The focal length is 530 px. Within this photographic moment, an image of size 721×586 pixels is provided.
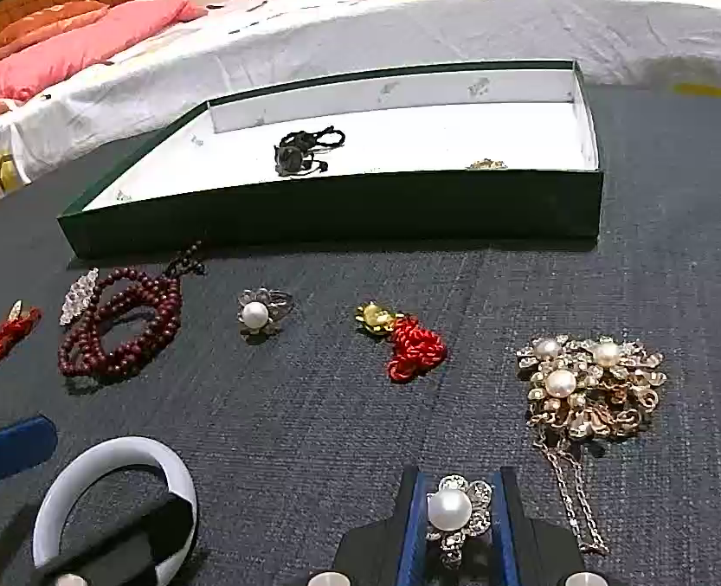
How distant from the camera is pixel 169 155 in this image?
432 millimetres

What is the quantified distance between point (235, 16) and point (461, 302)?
1.244m

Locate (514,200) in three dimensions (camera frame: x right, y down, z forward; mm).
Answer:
(67, -42, 227)

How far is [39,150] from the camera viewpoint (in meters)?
0.824

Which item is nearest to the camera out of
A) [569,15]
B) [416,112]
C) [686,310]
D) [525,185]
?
[686,310]

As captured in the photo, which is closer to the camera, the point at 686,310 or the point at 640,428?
the point at 640,428

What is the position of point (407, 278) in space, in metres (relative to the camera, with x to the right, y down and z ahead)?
(0.020, -0.007, 0.235)

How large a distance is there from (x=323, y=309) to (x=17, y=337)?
0.206 metres

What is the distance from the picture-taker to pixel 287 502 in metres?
0.155

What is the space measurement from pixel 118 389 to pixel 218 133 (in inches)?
13.06

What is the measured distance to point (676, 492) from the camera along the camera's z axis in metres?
0.124

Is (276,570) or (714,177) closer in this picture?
(276,570)

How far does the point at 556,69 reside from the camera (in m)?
0.369

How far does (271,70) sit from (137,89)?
24.0 centimetres

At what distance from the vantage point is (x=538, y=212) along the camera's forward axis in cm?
22.7

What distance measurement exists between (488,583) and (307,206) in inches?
7.57

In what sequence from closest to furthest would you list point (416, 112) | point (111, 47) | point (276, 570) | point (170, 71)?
point (276, 570)
point (416, 112)
point (170, 71)
point (111, 47)

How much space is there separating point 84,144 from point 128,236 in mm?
609

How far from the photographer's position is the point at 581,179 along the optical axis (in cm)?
21.1

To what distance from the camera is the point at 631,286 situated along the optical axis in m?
0.200

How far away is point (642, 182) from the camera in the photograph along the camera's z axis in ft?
0.892

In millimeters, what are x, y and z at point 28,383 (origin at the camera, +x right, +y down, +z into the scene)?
(-180, 41, 242)

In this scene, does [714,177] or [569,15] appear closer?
[714,177]
